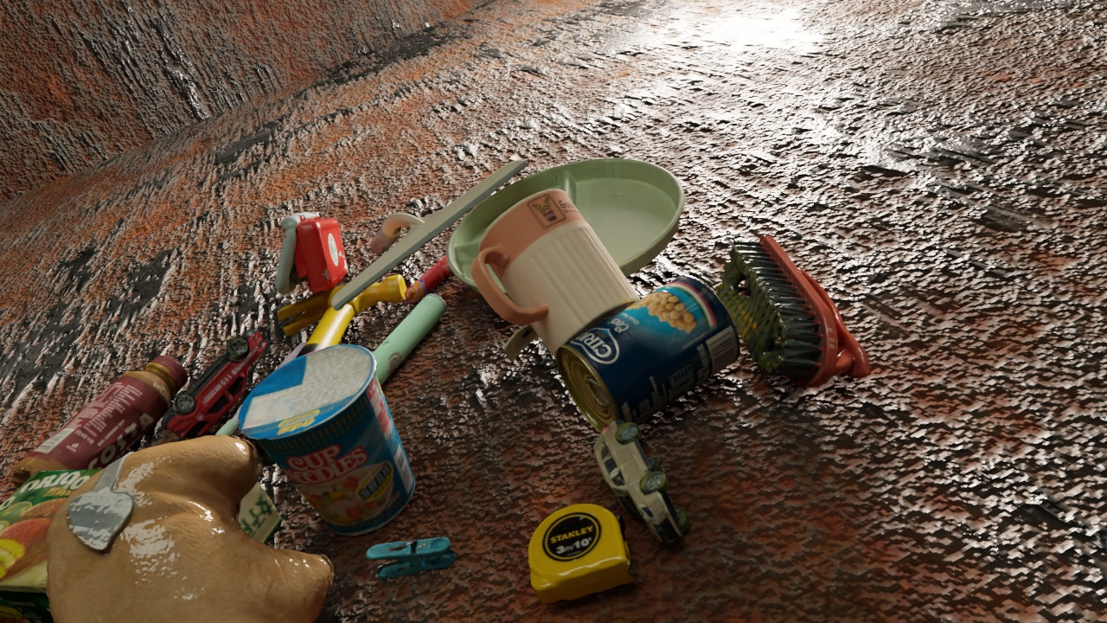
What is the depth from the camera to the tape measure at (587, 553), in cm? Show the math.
Edges: (528, 566), (626, 542)
Actual size across the view ≈ 5.9 cm
Apparent size = sqrt((626 - 528)^2 + (566 - 542)^2) = 101 px
Focal length ≈ 790 px
Distance from the camera = focal length * actual size / apparent size = 790 * 5.9 / 101 = 46.1 cm
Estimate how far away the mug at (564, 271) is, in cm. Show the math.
Edges: (503, 214), (585, 331)
Actual size across the view ≈ 10.7 cm
Apparent size = sqrt((585 - 503)^2 + (331 - 214)^2) = 143 px
Distance from the camera = focal length * actual size / apparent size = 790 * 10.7 / 143 = 59.1 cm
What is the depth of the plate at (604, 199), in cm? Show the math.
Edges: (453, 230), (682, 211)
Actual size across the view ≈ 21.6 cm
Apparent size = sqrt((682 - 453)^2 + (230 - 211)^2) = 230 px
Distance from the camera = focal length * actual size / apparent size = 790 * 21.6 / 230 = 74.2 cm
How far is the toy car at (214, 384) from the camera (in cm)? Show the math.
Edges: (264, 335), (170, 431)
Actual size across the view ≈ 12.7 cm
Apparent size = sqrt((264 - 170)^2 + (431 - 335)^2) = 134 px
Distance from the camera = focal length * actual size / apparent size = 790 * 12.7 / 134 = 74.9 cm
